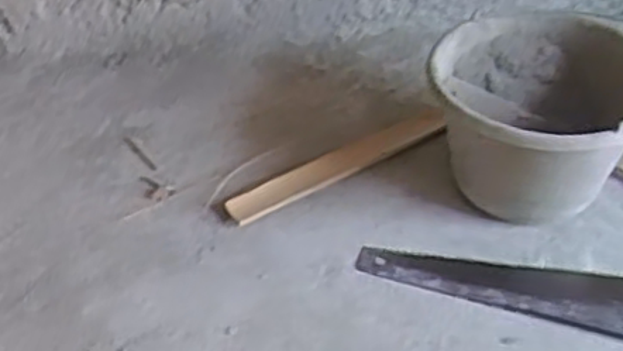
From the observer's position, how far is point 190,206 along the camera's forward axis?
1015mm

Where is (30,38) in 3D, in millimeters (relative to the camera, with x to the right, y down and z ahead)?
(-379, -185, 1146)

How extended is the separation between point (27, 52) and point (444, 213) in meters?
0.587

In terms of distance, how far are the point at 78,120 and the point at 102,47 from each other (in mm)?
123

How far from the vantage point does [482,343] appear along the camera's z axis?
0.901 m

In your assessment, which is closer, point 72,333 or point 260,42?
point 72,333

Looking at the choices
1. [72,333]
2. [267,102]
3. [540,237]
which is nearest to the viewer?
[72,333]

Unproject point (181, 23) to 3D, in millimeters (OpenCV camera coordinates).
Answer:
(-177, -207, 1173)

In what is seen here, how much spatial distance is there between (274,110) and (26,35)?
0.351m

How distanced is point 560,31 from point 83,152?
1.913 feet

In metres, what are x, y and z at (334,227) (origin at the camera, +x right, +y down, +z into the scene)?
(0.025, 0.059, 0.991)

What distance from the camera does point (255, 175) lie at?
1.036 meters

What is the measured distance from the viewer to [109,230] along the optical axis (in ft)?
3.270

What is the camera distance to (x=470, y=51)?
1.030 m

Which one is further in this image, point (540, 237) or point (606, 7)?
point (606, 7)

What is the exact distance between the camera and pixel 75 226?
1.001 meters

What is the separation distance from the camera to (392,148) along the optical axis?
1086mm

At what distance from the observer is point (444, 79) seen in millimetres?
970

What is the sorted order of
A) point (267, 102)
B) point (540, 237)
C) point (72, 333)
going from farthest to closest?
point (267, 102) → point (540, 237) → point (72, 333)

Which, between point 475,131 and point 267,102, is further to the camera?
point 267,102

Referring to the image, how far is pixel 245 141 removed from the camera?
1071 mm

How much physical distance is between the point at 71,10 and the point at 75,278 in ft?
1.310

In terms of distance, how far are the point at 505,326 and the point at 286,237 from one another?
0.808 ft
